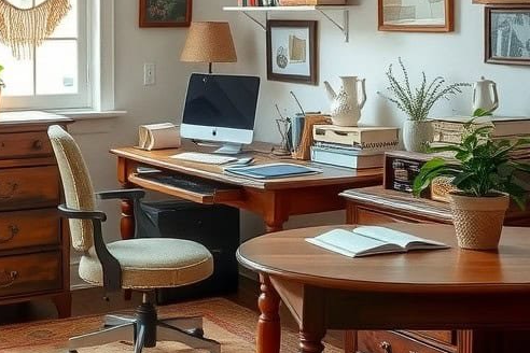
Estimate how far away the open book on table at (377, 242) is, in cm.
300.4
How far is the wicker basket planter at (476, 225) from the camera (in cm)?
296.9
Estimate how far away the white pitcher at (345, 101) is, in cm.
464.1
